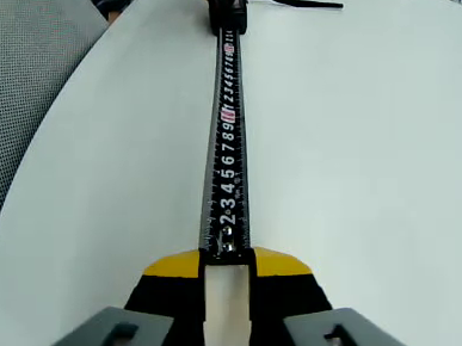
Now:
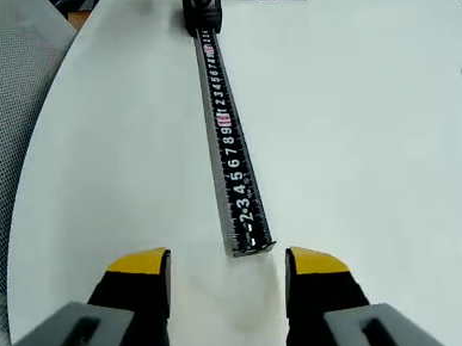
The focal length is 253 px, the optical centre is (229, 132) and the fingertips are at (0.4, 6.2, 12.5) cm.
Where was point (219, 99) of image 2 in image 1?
[227, 95]
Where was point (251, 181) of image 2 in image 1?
[242, 182]
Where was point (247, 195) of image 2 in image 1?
[235, 195]
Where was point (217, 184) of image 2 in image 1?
[206, 180]
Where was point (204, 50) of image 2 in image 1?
[224, 49]
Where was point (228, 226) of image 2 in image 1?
[205, 225]
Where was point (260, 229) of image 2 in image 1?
[240, 234]
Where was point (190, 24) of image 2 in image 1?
[215, 23]
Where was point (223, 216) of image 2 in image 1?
[203, 214]
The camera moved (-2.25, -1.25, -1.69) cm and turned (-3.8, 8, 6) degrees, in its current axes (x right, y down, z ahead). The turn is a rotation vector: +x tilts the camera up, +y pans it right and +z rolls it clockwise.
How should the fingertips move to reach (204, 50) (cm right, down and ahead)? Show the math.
Match in image 1: (224, 49)
Lens distortion: small
With the camera's turn undone = (224, 49) rotated by (3.8, -8, -6) degrees = (178, 31)
Shift in x = 178 - 204 = -26 px
Pixels from centre = 178 - 229 = -51 px
Depth = (focal length × move right - pixels from centre × move ahead) / shift = (253 × (-2.25) - (-51) × (-1.69)) / (-26) = (-569.25 - 86.19) / (-26) = -655.44 / (-26) = 25.2 cm
Right of the camera ≈ -2.6 cm
Down from the camera ≈ -8.4 cm
From the fingertips = (right, down, depth) - fingertips = (-2.6, -8.4, 25.2) - (0.4, 6.2, 12.5) = (-3.0, -14.6, 12.7) cm
Between the fingers? no
